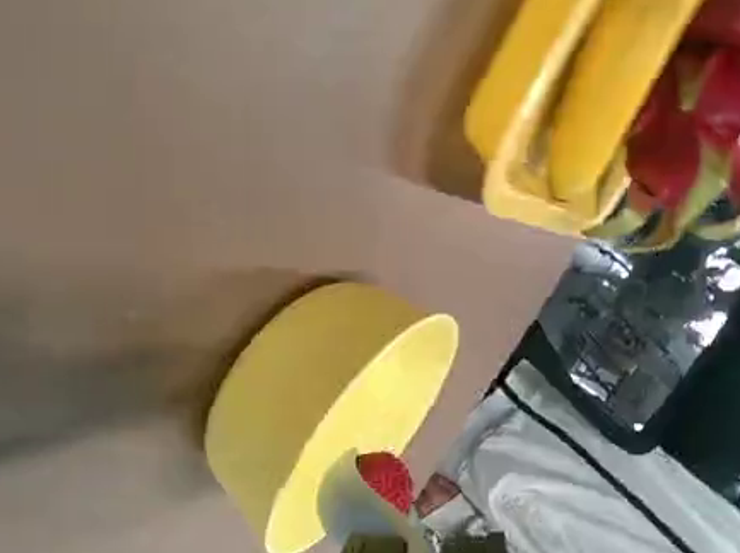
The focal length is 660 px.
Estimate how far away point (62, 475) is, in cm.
20.0
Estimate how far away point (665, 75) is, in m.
0.350
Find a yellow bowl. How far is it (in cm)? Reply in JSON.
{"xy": [344, 376], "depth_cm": 21.9}
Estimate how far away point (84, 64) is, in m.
0.131
